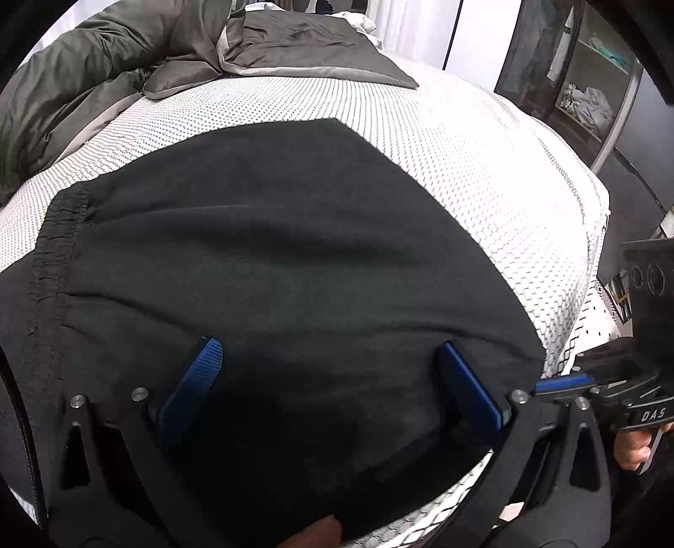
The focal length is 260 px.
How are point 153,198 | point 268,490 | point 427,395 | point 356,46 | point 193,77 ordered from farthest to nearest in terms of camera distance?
point 356,46
point 193,77
point 153,198
point 427,395
point 268,490

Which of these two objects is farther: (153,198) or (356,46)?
(356,46)

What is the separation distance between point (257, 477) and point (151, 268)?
130 mm

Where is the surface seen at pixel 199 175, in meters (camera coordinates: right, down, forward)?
(-0.099, -0.069, 0.166)

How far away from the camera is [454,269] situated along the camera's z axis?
0.15 meters

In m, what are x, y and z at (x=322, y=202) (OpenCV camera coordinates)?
(-0.008, -0.044, 0.166)

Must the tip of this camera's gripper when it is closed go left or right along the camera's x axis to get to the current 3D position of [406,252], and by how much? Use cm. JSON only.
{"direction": "right", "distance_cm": 4.4}

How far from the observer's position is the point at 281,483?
85 mm

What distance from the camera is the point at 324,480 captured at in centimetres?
8.7

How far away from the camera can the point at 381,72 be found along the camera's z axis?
0.39 m

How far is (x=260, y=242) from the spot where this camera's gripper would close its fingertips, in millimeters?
68

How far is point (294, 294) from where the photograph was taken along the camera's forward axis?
13.4 cm

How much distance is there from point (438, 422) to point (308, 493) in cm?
6.8

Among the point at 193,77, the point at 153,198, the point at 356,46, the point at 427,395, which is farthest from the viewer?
the point at 356,46

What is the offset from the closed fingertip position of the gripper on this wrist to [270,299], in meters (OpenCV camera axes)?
(-0.032, -0.020, 0.000)

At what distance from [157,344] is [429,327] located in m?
0.14

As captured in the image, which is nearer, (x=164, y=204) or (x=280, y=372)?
(x=280, y=372)

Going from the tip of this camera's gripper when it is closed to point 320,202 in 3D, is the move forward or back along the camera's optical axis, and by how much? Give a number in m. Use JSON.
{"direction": "forward", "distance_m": 0.035}

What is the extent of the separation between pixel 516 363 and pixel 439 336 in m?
0.06

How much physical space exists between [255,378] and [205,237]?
0.288 feet

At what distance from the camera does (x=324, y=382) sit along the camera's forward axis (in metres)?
0.11

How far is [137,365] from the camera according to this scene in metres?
0.10

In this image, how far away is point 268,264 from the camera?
0.14 meters

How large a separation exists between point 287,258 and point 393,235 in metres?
0.07

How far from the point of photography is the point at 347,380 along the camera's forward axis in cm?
11.4

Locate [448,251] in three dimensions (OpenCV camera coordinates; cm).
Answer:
(7.4, -1.2, 15.9)

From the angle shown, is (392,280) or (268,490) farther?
(392,280)
